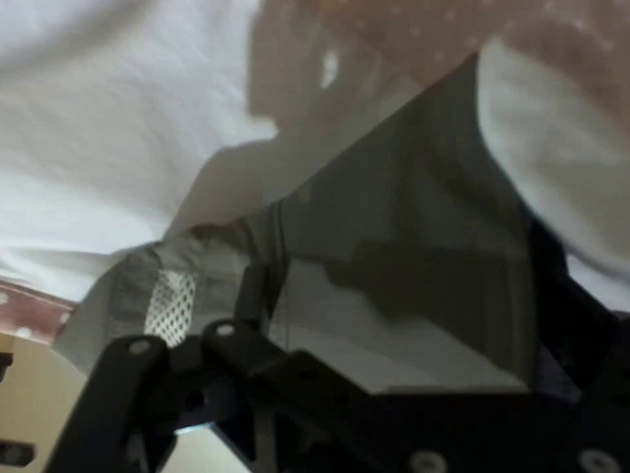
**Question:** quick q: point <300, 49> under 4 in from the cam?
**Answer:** nope

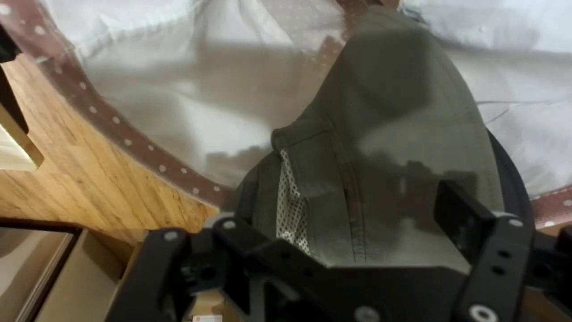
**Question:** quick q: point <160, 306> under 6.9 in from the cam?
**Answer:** yep

